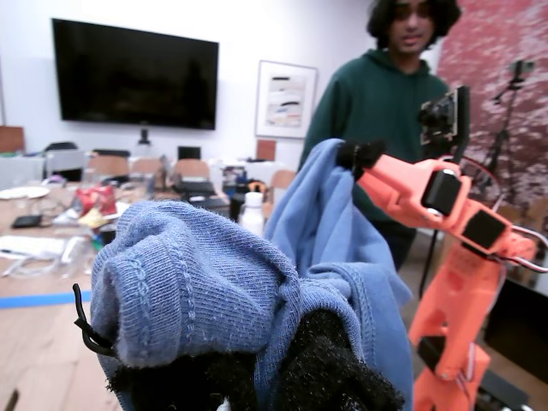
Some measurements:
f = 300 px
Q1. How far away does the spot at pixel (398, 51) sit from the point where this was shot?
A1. 106.7 cm

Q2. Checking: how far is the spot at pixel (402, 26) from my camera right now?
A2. 101.3 cm

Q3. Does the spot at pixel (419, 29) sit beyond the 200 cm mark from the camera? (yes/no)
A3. no

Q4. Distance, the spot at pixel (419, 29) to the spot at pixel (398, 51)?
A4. 9.1 cm

